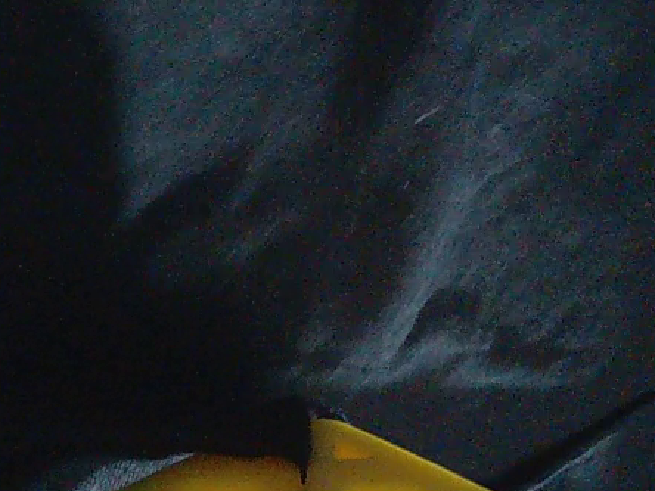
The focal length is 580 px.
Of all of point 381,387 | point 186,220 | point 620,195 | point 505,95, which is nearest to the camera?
point 186,220

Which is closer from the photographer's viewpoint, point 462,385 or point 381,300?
point 381,300

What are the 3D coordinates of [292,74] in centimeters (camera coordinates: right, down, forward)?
(-0.7, -3.4, 11.4)

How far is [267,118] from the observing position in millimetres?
115

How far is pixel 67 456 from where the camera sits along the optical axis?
0.397 feet

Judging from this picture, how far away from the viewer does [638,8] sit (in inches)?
6.44

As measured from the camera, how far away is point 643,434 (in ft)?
1.067

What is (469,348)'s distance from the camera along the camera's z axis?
0.194 m

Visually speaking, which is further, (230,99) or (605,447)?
(605,447)

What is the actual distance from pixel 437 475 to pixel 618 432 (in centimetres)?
27.5

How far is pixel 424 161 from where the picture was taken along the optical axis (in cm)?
14.4

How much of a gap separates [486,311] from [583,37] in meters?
0.086

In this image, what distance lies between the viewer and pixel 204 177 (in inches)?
4.47

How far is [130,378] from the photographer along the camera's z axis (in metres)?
0.124

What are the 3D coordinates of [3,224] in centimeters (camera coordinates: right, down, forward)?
(-5.6, -0.4, 9.7)

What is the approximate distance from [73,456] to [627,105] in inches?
7.20

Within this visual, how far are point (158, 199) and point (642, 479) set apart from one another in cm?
36.9

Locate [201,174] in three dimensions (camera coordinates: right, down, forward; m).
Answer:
(-0.025, -0.014, 0.113)

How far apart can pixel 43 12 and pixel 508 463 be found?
244 millimetres

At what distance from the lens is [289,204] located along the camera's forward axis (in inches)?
5.06

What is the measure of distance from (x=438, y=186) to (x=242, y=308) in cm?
6.0

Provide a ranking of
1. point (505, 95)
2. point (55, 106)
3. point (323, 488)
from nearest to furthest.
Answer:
point (323, 488)
point (55, 106)
point (505, 95)

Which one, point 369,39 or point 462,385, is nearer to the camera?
point 369,39
